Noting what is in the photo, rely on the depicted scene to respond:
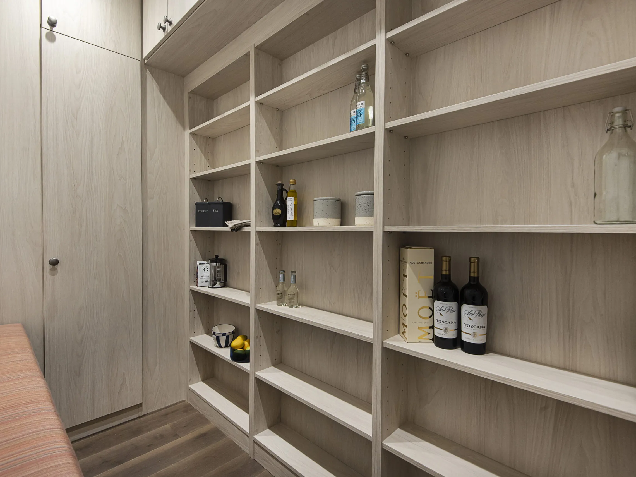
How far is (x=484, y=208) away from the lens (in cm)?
117

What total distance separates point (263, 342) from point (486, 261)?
4.03ft

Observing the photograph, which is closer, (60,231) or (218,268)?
(60,231)

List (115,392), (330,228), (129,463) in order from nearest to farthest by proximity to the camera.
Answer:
(330,228) → (129,463) → (115,392)

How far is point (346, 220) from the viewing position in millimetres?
1603

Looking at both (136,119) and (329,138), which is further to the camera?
(136,119)

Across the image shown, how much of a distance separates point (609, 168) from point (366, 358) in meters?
1.14

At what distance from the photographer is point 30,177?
183cm

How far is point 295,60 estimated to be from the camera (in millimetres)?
1842

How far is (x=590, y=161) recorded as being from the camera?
3.15 ft

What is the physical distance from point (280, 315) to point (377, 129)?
967 mm

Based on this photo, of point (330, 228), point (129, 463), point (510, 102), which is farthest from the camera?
point (129, 463)

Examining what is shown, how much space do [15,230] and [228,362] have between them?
1445mm

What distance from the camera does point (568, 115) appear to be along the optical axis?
39.4 inches

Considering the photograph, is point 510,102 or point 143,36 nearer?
point 510,102

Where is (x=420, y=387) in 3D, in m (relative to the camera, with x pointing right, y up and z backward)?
(0.41, -0.60, -1.34)

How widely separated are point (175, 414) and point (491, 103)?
2.53 m

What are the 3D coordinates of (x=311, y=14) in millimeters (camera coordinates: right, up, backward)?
(-28, 1027, -1526)

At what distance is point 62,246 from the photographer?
6.33ft

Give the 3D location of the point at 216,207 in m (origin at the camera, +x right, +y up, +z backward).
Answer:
(-0.69, 0.21, -2.27)

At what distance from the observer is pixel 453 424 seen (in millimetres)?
1254

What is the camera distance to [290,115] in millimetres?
1880

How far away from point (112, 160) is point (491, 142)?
6.94 feet
